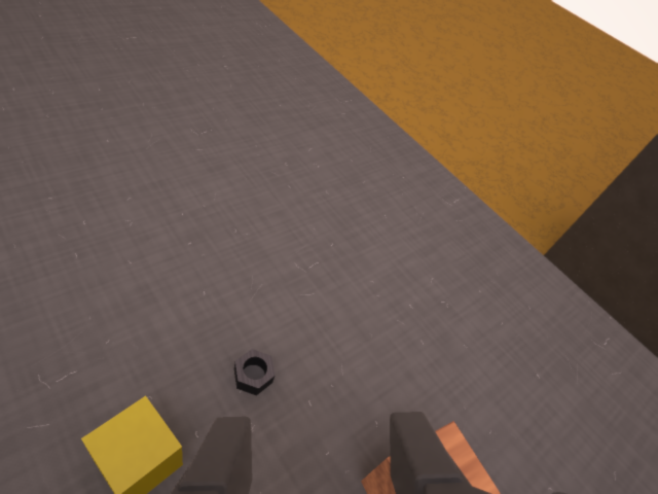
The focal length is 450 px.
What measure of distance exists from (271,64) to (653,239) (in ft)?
4.926

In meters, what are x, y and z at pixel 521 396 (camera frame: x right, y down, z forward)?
(0.117, 0.091, 0.272)

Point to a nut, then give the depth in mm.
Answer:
(258,361), 242 mm

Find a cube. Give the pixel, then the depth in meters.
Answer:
[135, 450], 0.182 meters

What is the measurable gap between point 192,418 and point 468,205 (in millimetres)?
273

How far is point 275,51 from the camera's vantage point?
0.474 m

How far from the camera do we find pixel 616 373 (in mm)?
301

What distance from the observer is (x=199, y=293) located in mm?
267

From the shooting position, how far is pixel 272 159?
1.186ft

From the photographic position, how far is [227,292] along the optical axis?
272 millimetres

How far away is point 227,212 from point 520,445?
23.2 centimetres

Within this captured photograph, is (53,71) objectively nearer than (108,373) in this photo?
No

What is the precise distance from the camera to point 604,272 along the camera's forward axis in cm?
161.7

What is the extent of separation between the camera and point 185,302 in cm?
26.1

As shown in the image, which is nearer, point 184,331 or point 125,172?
point 184,331

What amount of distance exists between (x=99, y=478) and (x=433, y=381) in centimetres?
17.8

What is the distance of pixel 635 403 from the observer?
289mm

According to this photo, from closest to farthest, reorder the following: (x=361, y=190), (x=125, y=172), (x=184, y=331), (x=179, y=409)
(x=179, y=409) < (x=184, y=331) < (x=125, y=172) < (x=361, y=190)

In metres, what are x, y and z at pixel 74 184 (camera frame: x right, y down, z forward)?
(-0.169, -0.041, 0.298)
